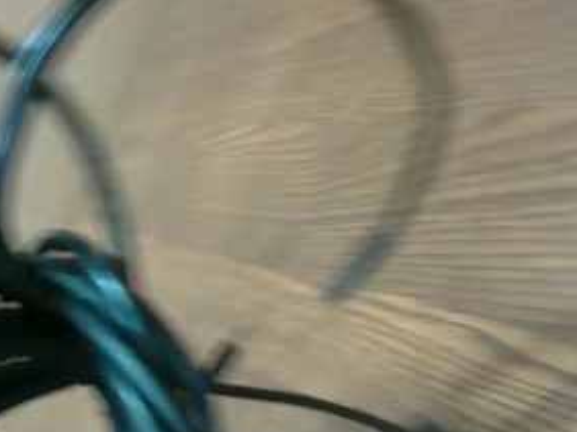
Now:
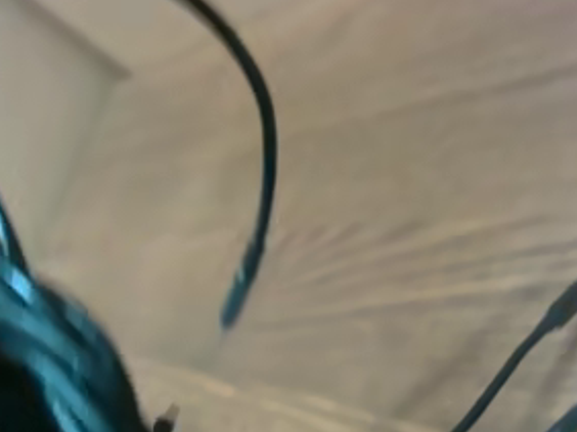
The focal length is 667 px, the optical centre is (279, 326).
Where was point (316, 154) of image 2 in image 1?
[404, 36]
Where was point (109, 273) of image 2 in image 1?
[177, 167]
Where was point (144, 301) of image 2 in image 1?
[213, 196]
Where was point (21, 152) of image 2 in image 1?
[88, 40]
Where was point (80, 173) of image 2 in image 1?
[148, 63]
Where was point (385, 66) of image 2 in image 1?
out of view
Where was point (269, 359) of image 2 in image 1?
[344, 255]
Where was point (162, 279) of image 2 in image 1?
[233, 173]
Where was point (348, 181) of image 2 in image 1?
[440, 64]
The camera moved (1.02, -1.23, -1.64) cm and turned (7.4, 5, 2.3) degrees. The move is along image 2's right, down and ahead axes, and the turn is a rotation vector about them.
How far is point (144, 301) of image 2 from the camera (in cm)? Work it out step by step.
In image 1: (213, 196)
Lens distortion: small
Without the rotation = (213, 196) rotated by (-7.4, -5, -2.3) degrees = (152, 287)
Disparity in y = 287 - 301 = -14 px
Pixels from centre = 287 - 326 = -39 px
Depth = (focal length × move down - pixels from centre × move ahead) / disparity = (667 × (-1.23) - (-39) × (-1.64)) / (-14) = (-820.41 - 63.96) / (-14) = -884.37 / (-14) = 63.2 cm
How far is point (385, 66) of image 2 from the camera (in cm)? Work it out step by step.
In image 1: out of view, so can't triangulate
Estimated depth ≈ 48.8 cm
